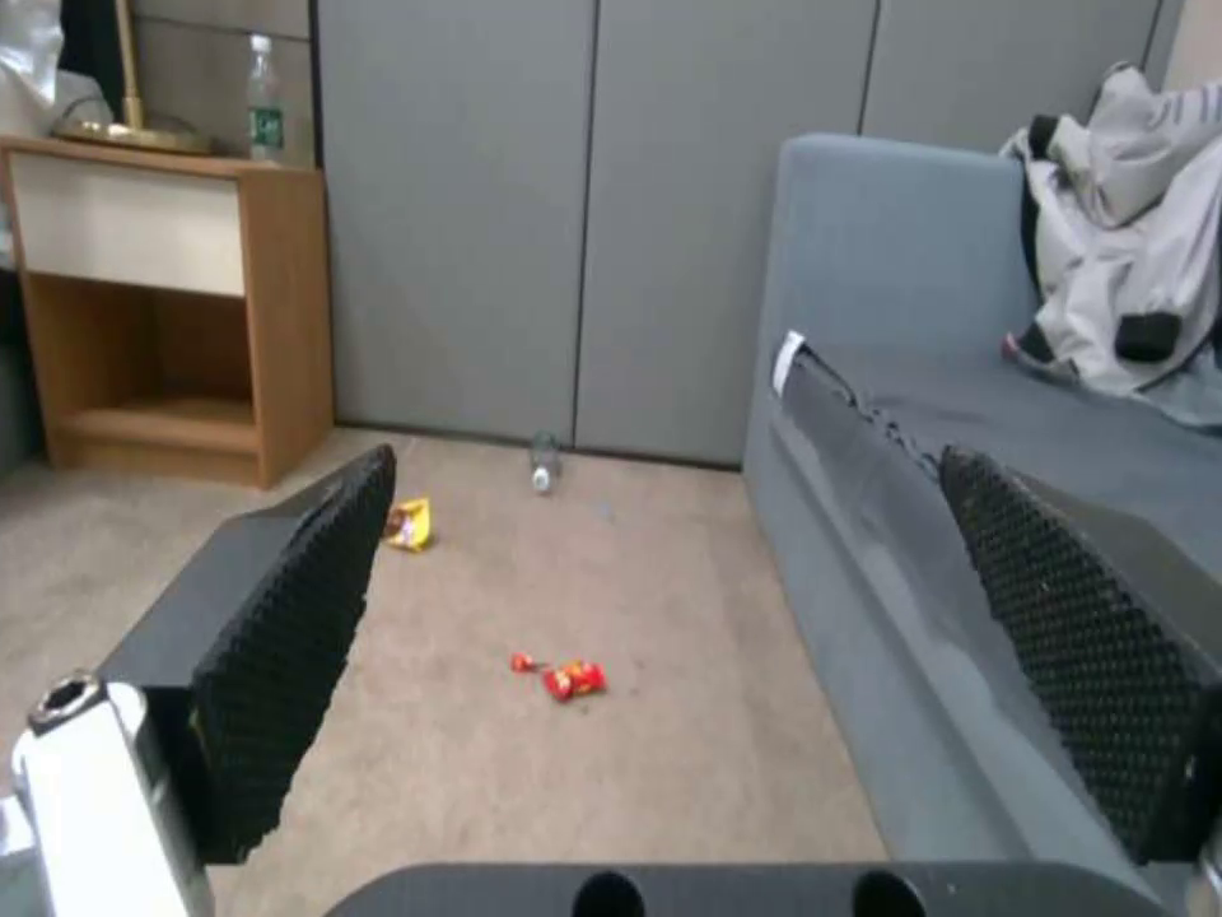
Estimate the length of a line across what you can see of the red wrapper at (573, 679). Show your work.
True size ≈ 7.6 cm
Edges: (546, 687), (602, 672)
Apparent size = √((602 − 546)² + (687 − 672)²) = 58 px
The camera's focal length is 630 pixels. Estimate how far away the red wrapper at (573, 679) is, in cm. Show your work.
Distance from the camera = focal length × true size ÷ apparent size = 630 × 7.6 ÷ 58 = 82.6 cm
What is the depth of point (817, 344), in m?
1.092
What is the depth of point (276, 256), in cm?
116.7
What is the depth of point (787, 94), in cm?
131.9
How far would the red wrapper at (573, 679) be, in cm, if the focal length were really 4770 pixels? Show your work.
Distance from the camera = focal length × true size ÷ apparent size = 4770 × 7.6 ÷ 58 = 625.0 cm
